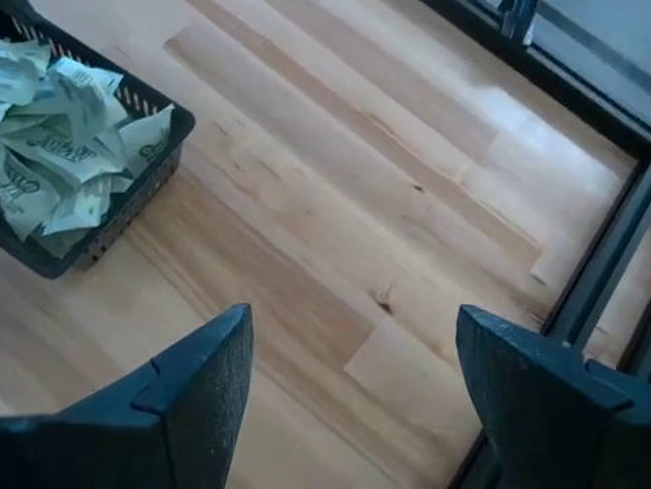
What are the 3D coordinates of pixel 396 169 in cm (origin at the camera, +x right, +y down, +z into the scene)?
(5.1, -5.4, 31.5)

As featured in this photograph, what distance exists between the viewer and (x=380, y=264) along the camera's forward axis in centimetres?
29.0

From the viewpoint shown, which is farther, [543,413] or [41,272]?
[41,272]

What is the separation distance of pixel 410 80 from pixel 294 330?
21.1 centimetres

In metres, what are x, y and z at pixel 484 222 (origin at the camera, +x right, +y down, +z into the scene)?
(0.112, -0.016, 0.311)

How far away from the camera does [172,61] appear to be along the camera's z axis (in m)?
0.315

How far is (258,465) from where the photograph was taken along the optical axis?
9.50 inches

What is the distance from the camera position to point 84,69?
0.229m

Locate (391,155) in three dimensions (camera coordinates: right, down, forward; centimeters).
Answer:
(4.7, -6.4, 31.7)

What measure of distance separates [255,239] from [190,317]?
62mm

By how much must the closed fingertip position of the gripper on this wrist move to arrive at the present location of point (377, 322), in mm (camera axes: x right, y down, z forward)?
(23, 30, 168)

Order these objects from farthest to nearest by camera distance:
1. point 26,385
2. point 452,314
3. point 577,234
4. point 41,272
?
point 577,234 > point 452,314 > point 26,385 > point 41,272

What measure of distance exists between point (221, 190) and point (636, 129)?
316 millimetres

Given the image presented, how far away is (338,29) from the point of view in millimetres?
347

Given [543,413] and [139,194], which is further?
[139,194]

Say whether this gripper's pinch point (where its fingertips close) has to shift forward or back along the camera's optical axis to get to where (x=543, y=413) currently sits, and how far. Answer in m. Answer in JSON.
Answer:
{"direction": "back", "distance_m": 0.037}

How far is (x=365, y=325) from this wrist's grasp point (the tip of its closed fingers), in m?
0.170

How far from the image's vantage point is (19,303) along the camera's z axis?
0.249 meters

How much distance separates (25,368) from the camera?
9.40 inches

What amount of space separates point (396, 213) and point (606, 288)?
0.145m

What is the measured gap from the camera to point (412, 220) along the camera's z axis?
0.303 meters

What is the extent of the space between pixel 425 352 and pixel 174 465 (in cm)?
23.2

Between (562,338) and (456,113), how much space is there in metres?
0.178

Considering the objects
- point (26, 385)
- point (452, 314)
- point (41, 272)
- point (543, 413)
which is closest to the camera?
point (543, 413)

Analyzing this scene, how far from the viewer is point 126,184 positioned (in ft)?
0.783

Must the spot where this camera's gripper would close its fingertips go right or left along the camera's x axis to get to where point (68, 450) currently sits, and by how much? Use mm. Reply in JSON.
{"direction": "left", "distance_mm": 33}

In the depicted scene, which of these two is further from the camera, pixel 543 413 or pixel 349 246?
pixel 349 246
